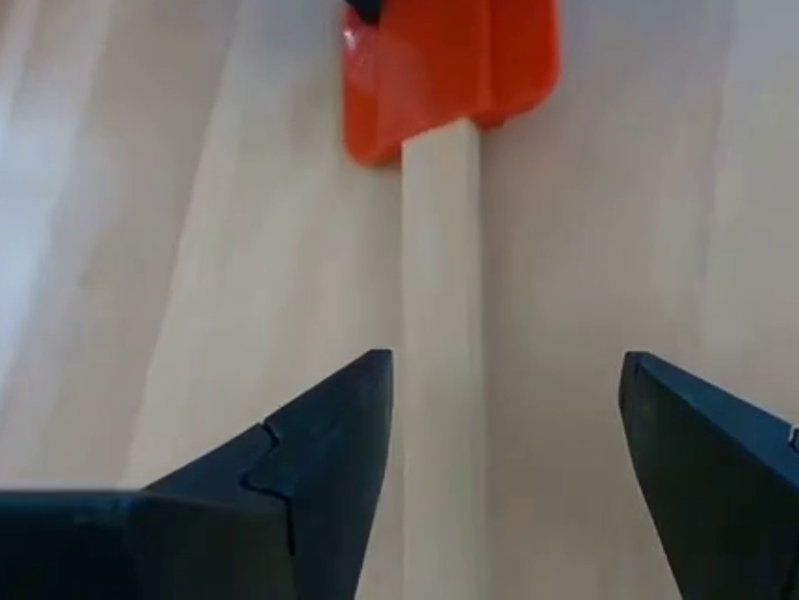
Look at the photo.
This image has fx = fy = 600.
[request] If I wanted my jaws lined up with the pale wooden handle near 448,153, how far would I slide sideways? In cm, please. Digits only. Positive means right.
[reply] -1.1
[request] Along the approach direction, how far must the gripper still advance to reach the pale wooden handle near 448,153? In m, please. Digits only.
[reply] 0.054
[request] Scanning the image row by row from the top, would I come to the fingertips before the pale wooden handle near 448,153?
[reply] no
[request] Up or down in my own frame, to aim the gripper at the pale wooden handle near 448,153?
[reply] up
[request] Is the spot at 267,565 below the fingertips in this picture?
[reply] yes
